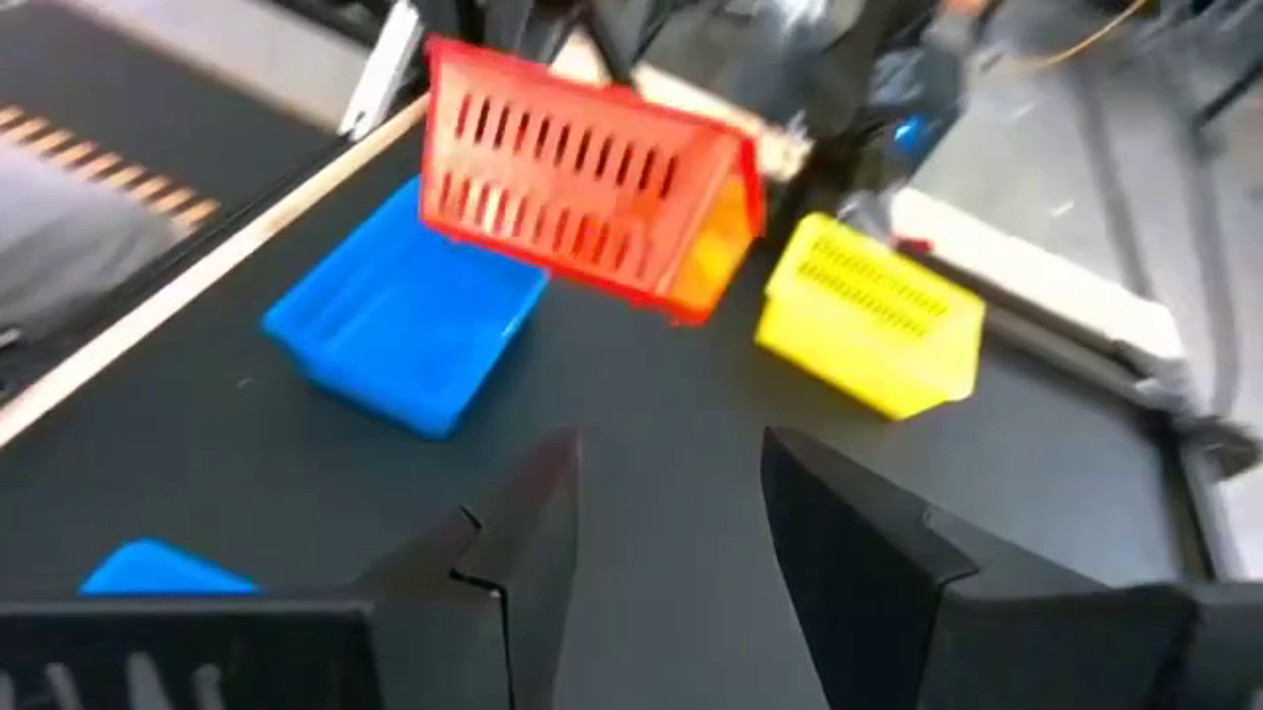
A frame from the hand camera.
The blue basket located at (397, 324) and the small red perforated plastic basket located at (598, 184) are 27.0 cm apart.
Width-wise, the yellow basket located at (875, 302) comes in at 15.4 cm.
